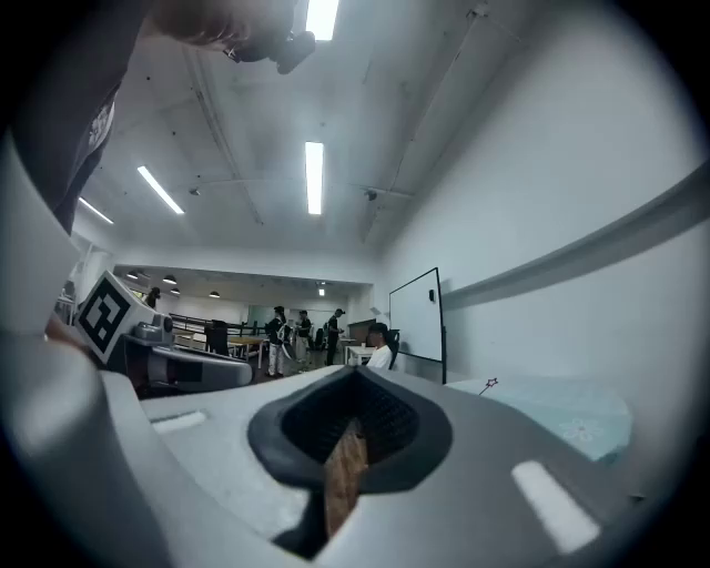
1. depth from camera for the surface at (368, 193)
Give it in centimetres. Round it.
222 centimetres.
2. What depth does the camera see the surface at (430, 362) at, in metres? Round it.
1.95 metres.
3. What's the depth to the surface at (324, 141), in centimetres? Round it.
174 centimetres.
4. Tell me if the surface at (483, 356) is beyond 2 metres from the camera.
No.
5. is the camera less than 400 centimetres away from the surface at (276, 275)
Yes.
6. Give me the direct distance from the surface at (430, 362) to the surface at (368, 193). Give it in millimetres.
2438 millimetres.
